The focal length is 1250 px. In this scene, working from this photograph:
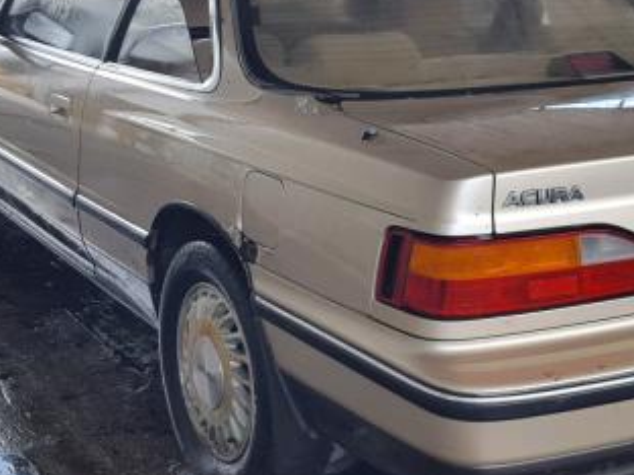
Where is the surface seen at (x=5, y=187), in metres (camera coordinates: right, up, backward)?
(-1.10, 0.18, -4.57)

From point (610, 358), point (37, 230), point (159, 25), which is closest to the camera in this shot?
point (610, 358)

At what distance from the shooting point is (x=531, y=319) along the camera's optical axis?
2.35 metres

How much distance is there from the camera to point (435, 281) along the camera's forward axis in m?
2.32

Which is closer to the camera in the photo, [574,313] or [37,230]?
[574,313]

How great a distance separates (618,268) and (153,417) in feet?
5.91

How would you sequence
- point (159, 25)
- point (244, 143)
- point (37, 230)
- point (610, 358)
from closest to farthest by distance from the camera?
point (610, 358), point (244, 143), point (159, 25), point (37, 230)

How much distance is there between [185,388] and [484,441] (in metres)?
1.22

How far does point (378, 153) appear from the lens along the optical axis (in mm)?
2506

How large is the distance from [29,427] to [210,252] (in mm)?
1025

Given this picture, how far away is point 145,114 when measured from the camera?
3345mm

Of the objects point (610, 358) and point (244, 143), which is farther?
point (244, 143)

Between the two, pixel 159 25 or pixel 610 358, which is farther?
pixel 159 25

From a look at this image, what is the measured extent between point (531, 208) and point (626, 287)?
10.2 inches

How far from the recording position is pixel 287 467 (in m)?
2.95

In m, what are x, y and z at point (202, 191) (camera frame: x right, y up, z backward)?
(-0.27, 0.11, -3.03)

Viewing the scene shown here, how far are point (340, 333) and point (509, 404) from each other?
0.41 meters

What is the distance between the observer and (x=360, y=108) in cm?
281

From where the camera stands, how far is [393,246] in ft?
7.89

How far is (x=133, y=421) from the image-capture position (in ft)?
12.3

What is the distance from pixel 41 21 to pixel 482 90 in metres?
1.94

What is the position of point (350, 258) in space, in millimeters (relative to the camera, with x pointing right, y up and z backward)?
(67, -42, -2503)

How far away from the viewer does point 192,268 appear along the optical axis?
3135 mm
